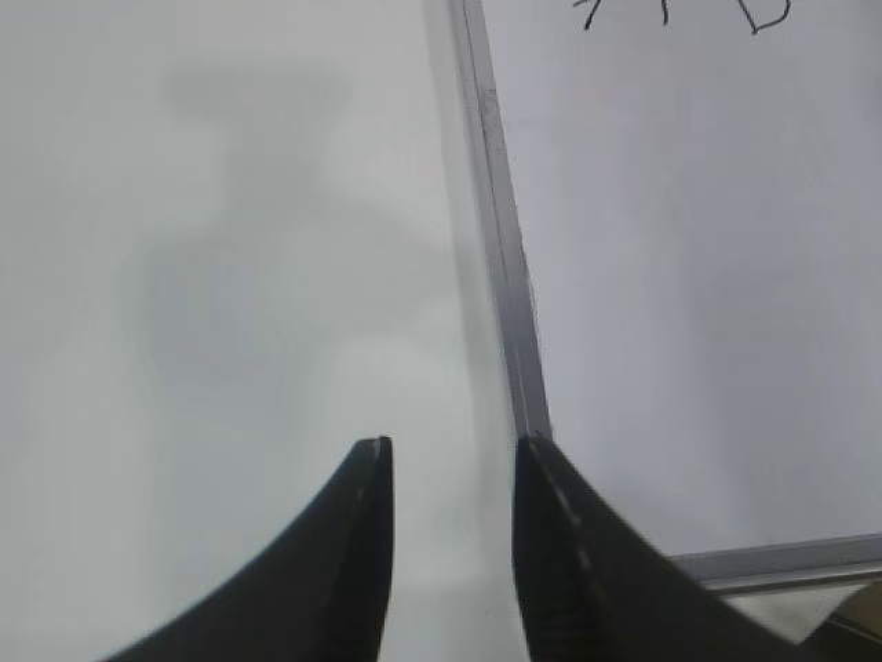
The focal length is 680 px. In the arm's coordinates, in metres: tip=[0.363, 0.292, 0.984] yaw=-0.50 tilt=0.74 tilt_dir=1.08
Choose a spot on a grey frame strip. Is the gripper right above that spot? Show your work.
Grey frame strip: pixel (844, 559)
Where the gripper would land: (448, 543)
Gap right in the picture ≈ 0.198 m
Gap up in the picture ≈ -0.004 m
Picture right, in the arm's axes = (cos(yaw), sin(yaw)) = (cos(-0.50), sin(-0.50)) = (0.878, -0.479)
Picture up, in the arm's axes = (-sin(yaw), cos(yaw)) = (0.479, 0.878)
Move = gap right × picture right + gap up × picture up = 0.198 × (0.878, -0.479) + (-0.004) × (0.479, 0.878) = (0.172, -0.098) m
Target = tip + move = (0.363, 0.292) + (0.172, -0.098) = (0.535, 0.194) m
Length of the move = √(0.172² + (-0.098)²) = 0.198 m
Lined up (within 0.02 m)? 0.198 ≥ 0.02, so no
